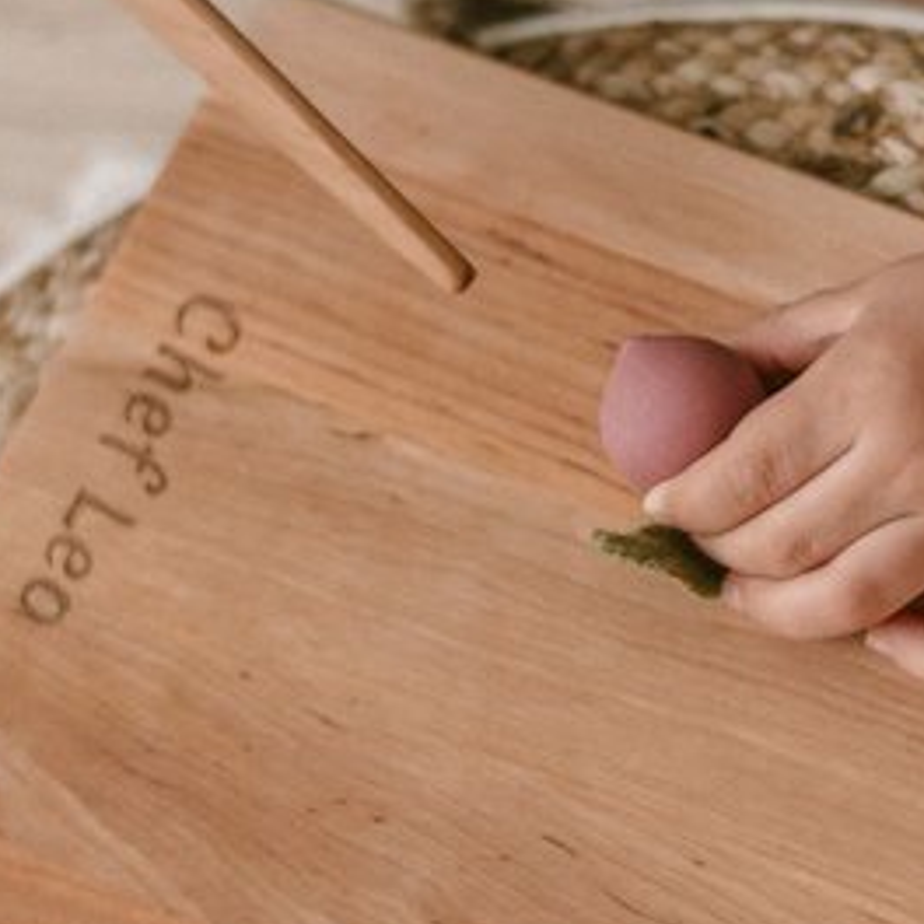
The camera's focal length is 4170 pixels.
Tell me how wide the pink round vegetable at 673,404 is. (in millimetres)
about 30 mm
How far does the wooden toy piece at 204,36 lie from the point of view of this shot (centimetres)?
about 76 cm
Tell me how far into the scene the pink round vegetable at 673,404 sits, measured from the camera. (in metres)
about 0.76 m
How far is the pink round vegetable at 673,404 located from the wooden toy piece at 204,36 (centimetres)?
about 11 cm
